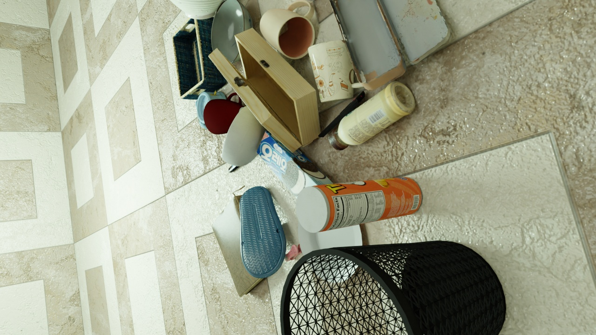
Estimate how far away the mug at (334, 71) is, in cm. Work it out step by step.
Opposite edges: (328, 41), (343, 99)
Real span ≈ 10.6 cm
Span in the image = √((343 − 328)² + (99 − 41)²) = 60 px
Focal length ≈ 430 px
Depth = focal length × real span / span in the image = 430 × 10.6 / 60 = 76.0 cm
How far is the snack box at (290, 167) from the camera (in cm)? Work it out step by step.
Opposite edges: (266, 131), (320, 184)
Real span ≈ 15.1 cm
Span in the image = √((320 − 266)² + (184 − 131)²) = 76 px
Depth = focal length × real span / span in the image = 430 × 15.1 / 76 = 85.4 cm
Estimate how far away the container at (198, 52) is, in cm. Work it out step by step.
Opposite edges: (191, 18), (206, 91)
Real span ≈ 19.8 cm
Span in the image = √((206 − 191)² + (91 − 18)²) = 75 px
Depth = focal length × real span / span in the image = 430 × 19.8 / 75 = 113.5 cm
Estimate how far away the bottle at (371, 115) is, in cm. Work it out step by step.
Opposite edges: (333, 147), (410, 90)
Real span ≈ 16.1 cm
Span in the image = √((410 − 333)² + (147 − 90)²) = 96 px
Depth = focal length × real span / span in the image = 430 × 16.1 / 96 = 72.1 cm
